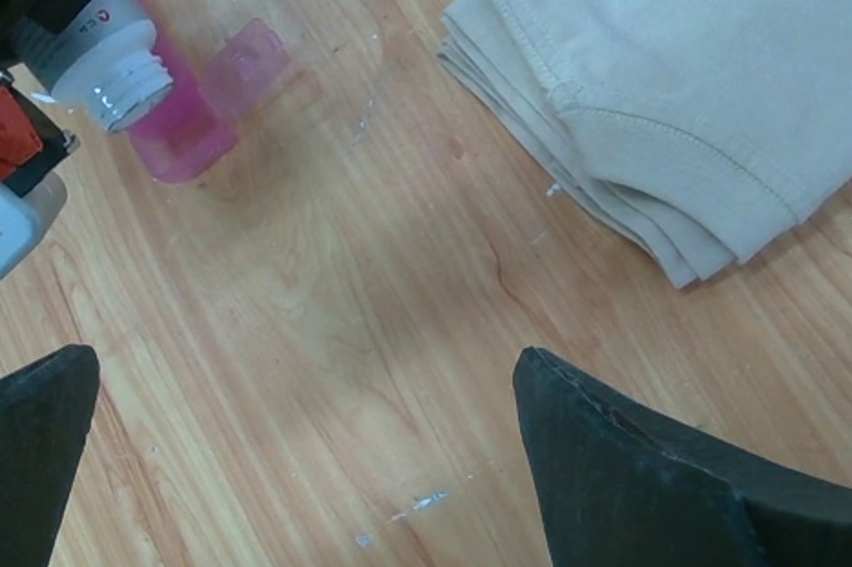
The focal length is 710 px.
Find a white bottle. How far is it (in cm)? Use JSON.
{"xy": [103, 68], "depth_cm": 27.1}
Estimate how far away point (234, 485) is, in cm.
30.7
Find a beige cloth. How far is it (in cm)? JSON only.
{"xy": [694, 33], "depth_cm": 24.8}
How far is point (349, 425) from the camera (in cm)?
29.6
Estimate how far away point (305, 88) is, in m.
0.319
